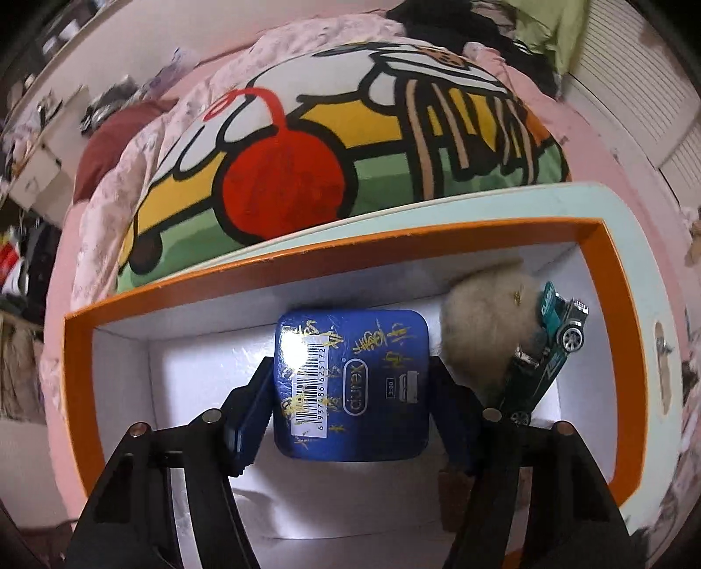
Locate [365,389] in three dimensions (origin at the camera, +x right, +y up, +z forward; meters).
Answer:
(0.006, -0.037, 0.099)

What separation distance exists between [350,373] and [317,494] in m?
0.083

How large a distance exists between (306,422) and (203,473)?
52 mm

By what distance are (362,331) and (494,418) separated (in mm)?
58

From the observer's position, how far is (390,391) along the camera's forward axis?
9.8cm

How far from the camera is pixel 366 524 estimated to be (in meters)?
0.108

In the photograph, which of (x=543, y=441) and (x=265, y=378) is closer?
(x=543, y=441)

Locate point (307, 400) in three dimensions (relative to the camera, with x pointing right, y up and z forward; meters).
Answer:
(-0.017, -0.041, 0.097)

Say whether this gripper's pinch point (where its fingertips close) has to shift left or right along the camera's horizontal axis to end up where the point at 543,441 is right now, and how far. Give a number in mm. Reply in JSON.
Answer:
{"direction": "right", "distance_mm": 59}

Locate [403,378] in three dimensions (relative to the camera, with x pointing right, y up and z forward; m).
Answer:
(0.020, -0.032, 0.099)

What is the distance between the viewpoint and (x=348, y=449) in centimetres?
9.2

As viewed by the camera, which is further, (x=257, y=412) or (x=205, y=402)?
(x=205, y=402)

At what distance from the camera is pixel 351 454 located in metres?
0.092

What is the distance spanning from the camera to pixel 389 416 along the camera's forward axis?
0.096 metres

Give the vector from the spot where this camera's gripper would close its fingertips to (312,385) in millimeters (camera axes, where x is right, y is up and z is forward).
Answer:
(-14, 0, -32)

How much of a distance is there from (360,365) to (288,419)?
37 mm

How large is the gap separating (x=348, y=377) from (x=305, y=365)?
17mm

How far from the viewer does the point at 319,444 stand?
3.63 inches

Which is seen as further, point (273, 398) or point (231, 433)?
point (273, 398)

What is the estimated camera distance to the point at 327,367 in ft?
0.327

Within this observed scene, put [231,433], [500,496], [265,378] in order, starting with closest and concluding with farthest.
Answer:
[500,496]
[231,433]
[265,378]

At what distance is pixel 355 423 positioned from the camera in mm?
96

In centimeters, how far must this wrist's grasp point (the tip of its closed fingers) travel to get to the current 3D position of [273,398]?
4.5

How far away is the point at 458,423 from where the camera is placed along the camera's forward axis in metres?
0.070

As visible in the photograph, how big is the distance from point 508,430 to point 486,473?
0.019 m

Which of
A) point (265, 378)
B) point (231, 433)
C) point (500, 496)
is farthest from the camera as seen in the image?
point (265, 378)
